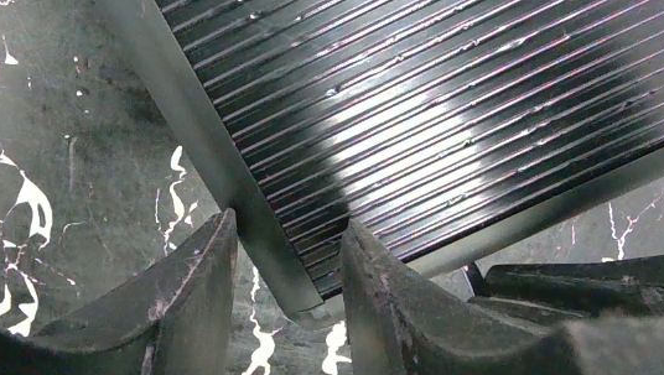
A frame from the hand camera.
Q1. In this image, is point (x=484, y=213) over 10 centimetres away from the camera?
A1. yes

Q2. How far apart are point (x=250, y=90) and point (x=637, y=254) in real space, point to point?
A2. around 21.0 centimetres

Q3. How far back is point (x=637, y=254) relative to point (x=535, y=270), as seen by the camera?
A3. around 7.9 centimetres

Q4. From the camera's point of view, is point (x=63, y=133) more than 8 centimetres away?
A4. yes

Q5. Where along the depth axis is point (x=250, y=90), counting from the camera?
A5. around 13.1 centimetres

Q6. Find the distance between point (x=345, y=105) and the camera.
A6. around 13.7 centimetres

